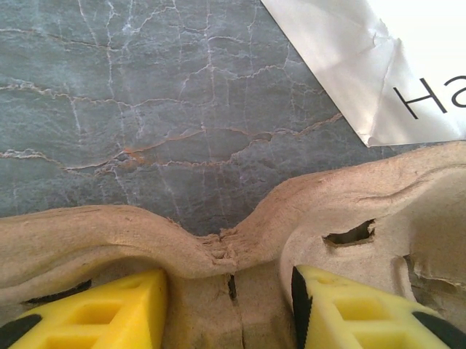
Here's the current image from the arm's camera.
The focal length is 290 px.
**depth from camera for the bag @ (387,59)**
around 11.7 cm

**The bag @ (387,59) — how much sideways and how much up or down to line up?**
right by 6.3 cm, up by 6.4 cm

